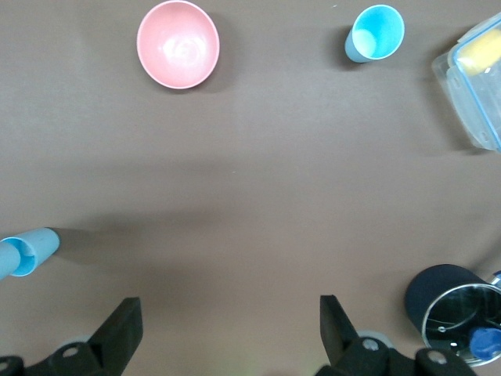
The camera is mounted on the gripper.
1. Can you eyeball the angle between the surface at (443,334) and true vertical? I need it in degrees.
57
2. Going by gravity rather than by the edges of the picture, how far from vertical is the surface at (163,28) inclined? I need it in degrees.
55
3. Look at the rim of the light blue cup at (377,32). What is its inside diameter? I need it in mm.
68
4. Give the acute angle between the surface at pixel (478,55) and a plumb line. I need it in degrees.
85
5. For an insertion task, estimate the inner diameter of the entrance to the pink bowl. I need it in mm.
125
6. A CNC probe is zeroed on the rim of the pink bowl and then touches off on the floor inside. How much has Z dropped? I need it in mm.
35
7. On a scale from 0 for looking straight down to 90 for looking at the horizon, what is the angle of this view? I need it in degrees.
12
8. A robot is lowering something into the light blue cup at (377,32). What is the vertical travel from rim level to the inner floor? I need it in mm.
68
